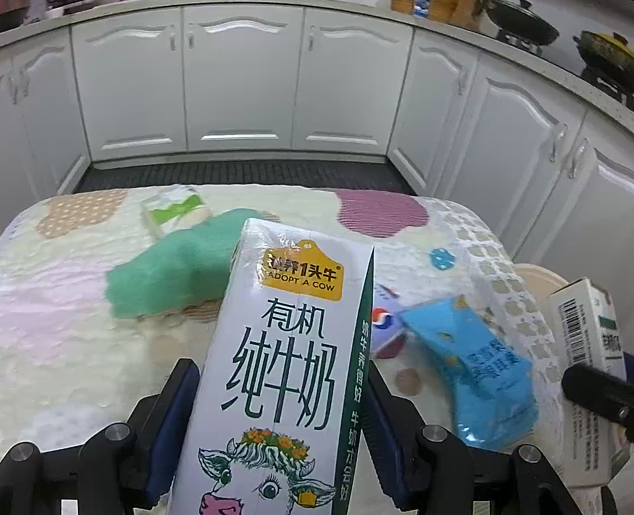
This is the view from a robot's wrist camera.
Measured from the camera, the green cloth located at (175, 274) is 21.7 cm away.
The straight-line distance between the blue packet located at (474, 368) and the tabletop located at (31, 346) is 32.3 cm.
Relative to the milk carton located at (269, 401), point (489, 67) is further back by 74.7 cm.
Between point (305, 14) and the blue packet located at (474, 368), the one closer to the camera is the blue packet located at (474, 368).
Weighing point (119, 118) against the tabletop located at (31, 346) for camera distance, the nearer is the tabletop located at (31, 346).
The estimated depth of point (183, 265) from the camera is 21.9 cm.
The depth of point (68, 108) is 97.0 cm.
